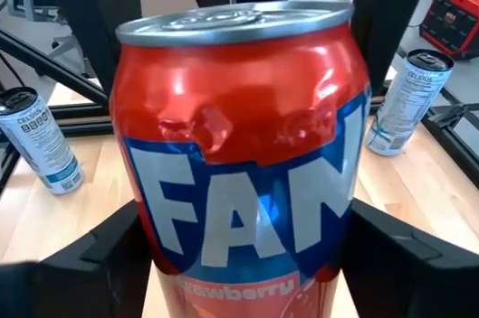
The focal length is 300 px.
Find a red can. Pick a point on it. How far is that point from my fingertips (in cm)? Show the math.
Where the fingertips would meet: pixel (240, 210), depth ≈ 10.9 cm
Red can: pixel (241, 98), depth ≈ 5.9 cm
Forward = object depth - fingertip depth = 5.9 - 10.9 = -5.0 cm
Right of the fingertips ≈ -0.5 cm
Down from the fingertips ≈ -3.1 cm
Distance = √(forward² + right² + down²) = √((-5.0)² + (-0.5)² + (-3.1)²) = 5.9 cm
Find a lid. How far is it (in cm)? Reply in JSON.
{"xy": [429, 60], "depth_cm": 37.8}
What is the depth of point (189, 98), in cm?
6.0
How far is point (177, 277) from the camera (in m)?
0.082
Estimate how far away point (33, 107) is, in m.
0.339
